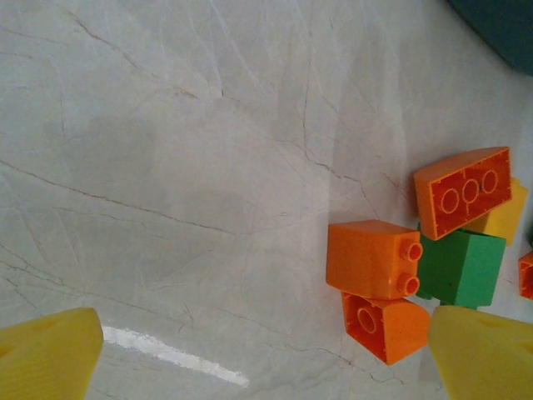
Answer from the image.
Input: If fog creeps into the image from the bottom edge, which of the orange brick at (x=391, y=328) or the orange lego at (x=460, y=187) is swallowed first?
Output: the orange brick
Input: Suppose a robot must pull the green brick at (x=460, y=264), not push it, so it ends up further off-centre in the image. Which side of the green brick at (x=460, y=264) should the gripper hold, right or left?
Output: right
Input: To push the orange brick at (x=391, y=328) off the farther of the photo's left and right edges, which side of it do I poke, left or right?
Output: right
